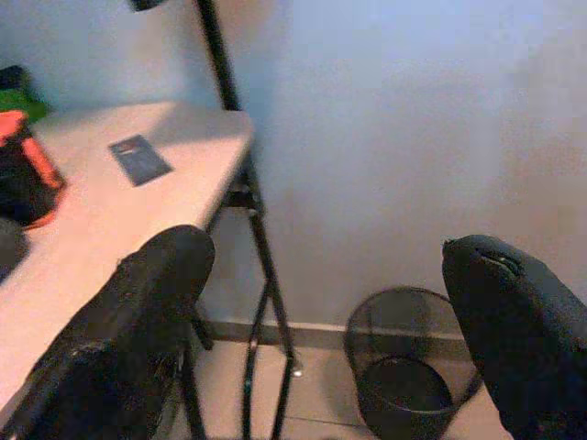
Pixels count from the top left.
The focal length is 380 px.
Q: quick check: the spot at pixel column 103, row 227 or the spot at pixel column 364, row 62 closer to cam?
A: spot at pixel column 103, row 227
Q: quick check: the spot at pixel column 160, row 155 or the spot at pixel column 99, row 234 closer to cam?
A: spot at pixel column 99, row 234
Q: quick check: the spot at pixel column 301, row 143 or the spot at pixel column 350, row 67 closer to cam?
A: spot at pixel column 350, row 67
